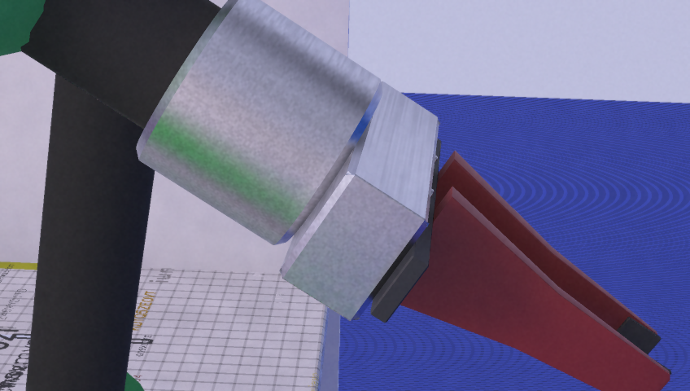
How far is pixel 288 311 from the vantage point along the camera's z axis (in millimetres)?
1058

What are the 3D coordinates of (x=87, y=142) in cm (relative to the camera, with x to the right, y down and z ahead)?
(-11.1, -2.3, 49.1)

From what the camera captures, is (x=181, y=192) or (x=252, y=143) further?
(x=181, y=192)

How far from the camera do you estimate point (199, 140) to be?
0.358 metres

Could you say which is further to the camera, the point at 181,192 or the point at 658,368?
the point at 181,192

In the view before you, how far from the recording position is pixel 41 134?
110.5 cm

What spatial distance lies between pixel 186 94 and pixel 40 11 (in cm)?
5.3

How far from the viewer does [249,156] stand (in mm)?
357

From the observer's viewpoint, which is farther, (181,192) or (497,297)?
(181,192)

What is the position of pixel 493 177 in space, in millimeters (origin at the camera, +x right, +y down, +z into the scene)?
(489, -58, 3758)

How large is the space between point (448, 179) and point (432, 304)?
0.048 metres

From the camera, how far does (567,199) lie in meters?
3.577

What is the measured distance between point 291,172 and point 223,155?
22 millimetres

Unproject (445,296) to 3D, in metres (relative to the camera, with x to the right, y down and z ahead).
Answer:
(0.033, 0.034, 0.380)

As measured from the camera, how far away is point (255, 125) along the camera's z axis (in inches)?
13.97

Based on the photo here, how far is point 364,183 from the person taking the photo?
0.336 metres

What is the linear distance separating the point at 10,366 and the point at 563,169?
3.111 meters

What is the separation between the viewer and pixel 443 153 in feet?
13.130

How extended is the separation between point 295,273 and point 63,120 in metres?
0.187

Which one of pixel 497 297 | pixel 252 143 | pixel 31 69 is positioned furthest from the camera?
pixel 31 69

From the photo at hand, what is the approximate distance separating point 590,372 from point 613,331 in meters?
0.017

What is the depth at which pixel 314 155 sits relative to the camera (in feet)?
1.171

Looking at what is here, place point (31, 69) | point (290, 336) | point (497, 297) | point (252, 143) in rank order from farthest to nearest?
point (31, 69) > point (290, 336) > point (497, 297) > point (252, 143)
